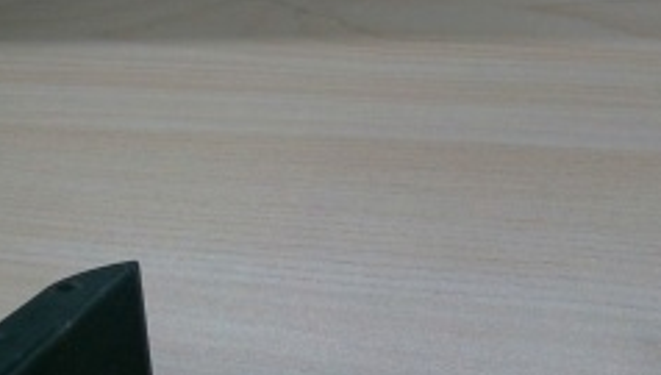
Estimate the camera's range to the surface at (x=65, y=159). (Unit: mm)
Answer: approximately 237 mm
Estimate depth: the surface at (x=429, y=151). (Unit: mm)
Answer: approximately 206 mm
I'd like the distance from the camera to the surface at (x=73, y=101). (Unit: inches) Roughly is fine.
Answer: approximately 10 in
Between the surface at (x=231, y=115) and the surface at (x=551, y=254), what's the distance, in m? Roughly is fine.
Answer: approximately 0.13 m
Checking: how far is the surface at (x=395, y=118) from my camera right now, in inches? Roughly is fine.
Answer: approximately 9 in
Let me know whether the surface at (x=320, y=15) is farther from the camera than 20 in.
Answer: no
